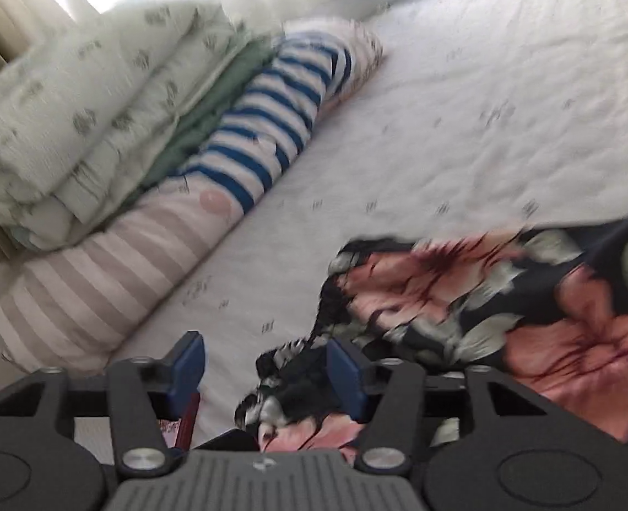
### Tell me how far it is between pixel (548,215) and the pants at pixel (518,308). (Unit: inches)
4.5 inches

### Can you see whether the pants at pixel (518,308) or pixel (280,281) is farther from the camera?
pixel (280,281)

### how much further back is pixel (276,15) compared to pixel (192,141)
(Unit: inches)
19.4 inches

